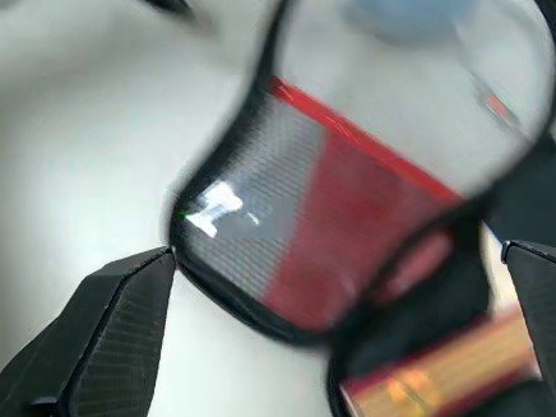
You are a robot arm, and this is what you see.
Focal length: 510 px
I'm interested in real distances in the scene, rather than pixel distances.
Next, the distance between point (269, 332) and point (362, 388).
Measured point to point, point (269, 332) and point (362, 388) are 5.4cm apart.
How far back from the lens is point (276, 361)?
Relative to the camera, point (276, 361) sits at a depth of 23.5cm.
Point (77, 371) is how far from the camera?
Measured from the camera, point (77, 371) is 6.4cm away.
